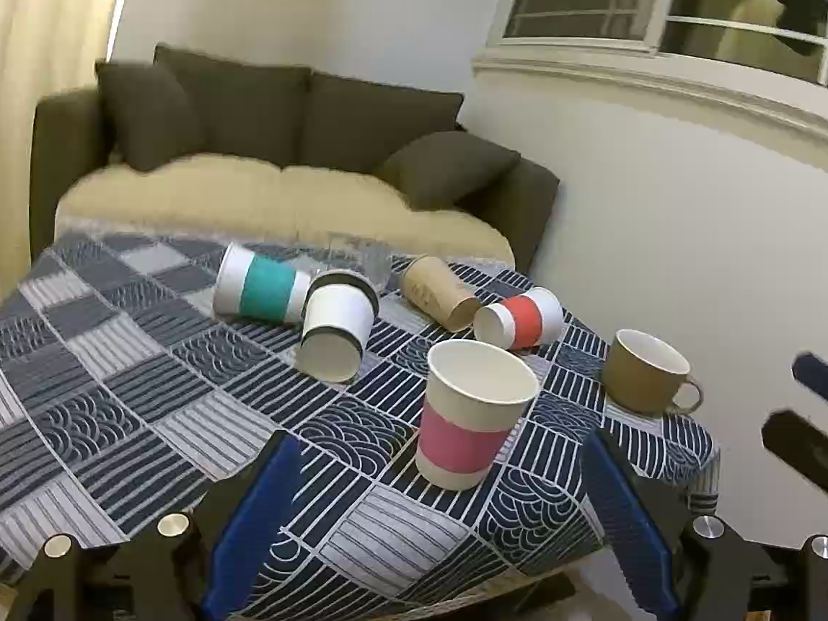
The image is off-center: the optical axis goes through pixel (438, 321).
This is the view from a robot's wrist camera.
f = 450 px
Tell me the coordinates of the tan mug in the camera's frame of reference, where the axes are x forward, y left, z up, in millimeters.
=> (453, -222, -56)
